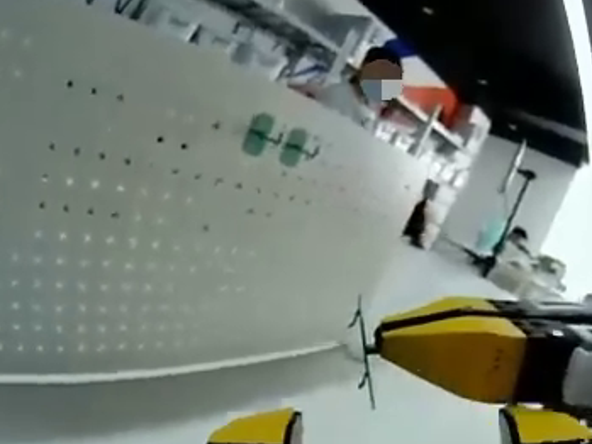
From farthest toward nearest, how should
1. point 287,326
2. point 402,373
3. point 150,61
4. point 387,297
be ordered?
point 387,297, point 402,373, point 287,326, point 150,61

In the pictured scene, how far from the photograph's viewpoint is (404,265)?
4.807 feet

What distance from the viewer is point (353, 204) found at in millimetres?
516

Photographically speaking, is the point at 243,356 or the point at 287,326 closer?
the point at 243,356

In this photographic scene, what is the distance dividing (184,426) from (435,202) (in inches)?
182.45

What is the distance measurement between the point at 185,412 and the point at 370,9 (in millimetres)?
3757

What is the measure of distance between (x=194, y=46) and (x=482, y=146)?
554.5 cm

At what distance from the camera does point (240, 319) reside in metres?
0.47

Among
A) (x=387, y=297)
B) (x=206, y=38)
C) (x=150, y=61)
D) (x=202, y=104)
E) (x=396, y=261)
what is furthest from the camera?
(x=206, y=38)

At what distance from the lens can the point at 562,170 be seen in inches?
175.68

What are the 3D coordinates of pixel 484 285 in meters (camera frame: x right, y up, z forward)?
(0.961, -0.330, 1.658)

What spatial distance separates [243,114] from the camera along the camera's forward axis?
0.36 metres

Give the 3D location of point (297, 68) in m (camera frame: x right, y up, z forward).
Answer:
(-0.047, 1.362, 3.039)

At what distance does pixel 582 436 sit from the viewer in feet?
0.20

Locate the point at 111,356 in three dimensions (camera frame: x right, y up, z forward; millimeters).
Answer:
(-229, -148, 365)

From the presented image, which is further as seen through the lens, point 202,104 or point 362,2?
point 362,2

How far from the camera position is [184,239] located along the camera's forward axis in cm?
37.5

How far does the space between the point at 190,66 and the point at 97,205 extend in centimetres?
15.0

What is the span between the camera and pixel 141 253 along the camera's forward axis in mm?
351

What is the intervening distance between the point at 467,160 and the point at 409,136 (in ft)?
4.33

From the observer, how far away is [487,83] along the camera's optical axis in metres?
3.80

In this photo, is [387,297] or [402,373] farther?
[387,297]

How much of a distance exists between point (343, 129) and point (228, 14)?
2.58 meters
